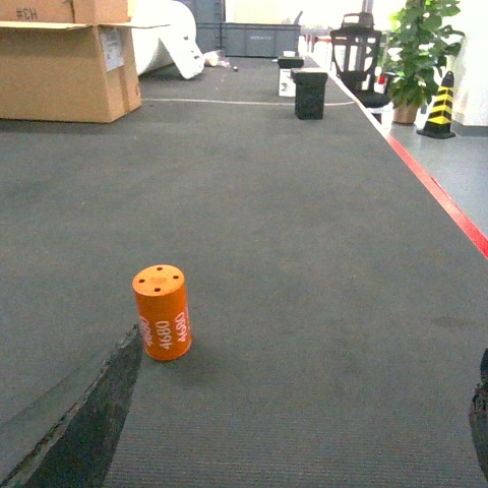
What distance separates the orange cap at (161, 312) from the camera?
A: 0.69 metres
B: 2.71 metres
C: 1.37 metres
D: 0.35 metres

D: 0.35 metres

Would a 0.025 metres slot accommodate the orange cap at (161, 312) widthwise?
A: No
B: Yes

A: No

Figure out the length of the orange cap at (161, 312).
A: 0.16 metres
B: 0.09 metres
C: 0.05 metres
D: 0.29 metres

B: 0.09 metres

